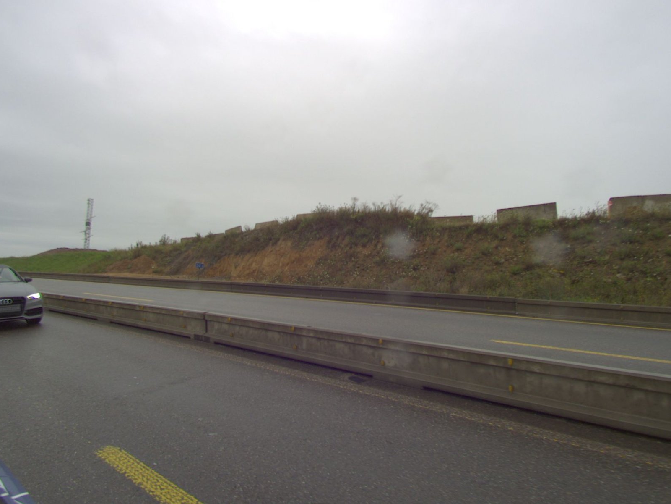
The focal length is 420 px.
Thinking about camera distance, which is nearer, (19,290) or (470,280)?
(19,290)

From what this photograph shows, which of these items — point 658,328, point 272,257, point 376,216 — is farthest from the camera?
point 272,257

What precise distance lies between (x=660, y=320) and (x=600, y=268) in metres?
6.78

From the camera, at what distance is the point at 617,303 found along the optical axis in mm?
11704

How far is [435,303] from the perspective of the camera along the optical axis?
496 inches

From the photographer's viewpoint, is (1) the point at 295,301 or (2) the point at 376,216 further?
(2) the point at 376,216

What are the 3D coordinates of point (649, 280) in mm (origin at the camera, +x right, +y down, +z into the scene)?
(10090, 900, 13921)

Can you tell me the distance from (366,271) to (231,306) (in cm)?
905

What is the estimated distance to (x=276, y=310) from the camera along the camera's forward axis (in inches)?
482

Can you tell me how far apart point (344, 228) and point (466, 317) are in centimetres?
1417

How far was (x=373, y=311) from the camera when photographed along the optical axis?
39.3 ft

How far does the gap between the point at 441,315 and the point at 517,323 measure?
187 cm

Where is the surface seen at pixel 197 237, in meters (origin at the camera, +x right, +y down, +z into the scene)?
(-14.10, -1.48, 42.07)

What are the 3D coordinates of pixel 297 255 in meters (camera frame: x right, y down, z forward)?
(-2.31, 0.22, 25.23)

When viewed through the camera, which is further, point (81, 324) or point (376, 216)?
point (376, 216)

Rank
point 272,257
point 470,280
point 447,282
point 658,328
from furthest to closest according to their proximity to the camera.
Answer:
point 272,257
point 447,282
point 470,280
point 658,328

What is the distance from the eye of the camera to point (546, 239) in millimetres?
17871

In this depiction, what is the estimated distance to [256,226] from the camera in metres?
37.7

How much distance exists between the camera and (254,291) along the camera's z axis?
57.7 ft

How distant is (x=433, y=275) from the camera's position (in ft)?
59.4

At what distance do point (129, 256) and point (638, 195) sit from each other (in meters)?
42.4

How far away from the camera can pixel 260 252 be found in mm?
29353

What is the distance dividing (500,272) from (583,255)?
3.00m
